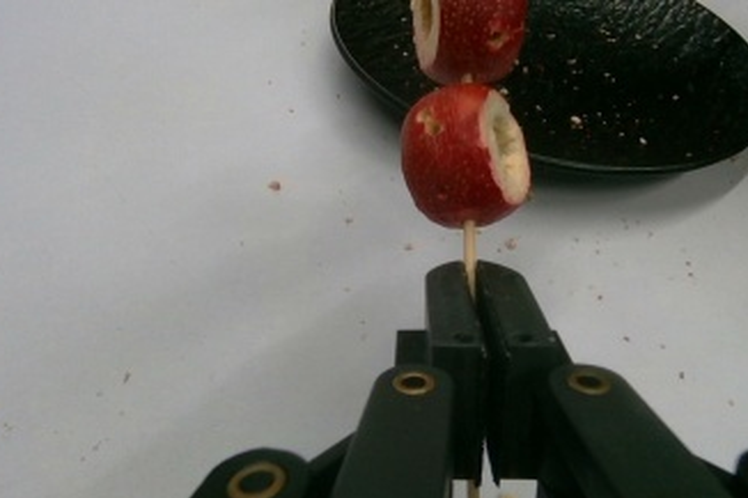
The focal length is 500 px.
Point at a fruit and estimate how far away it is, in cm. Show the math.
Pixel: (462, 143)
Edge pixels: (440, 88), (485, 223)
Size in pixels = √((485 - 440)² + (223 - 88)²) = 142 px
Real size ≈ 2.7 cm
Distance from the camera = focal length · real size / size in pixels = 500 · 2.7 / 142 = 9.5 cm
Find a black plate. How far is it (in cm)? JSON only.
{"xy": [634, 88], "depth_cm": 23.7}
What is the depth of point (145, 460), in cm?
12.2
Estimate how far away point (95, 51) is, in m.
0.227
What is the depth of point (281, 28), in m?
0.257
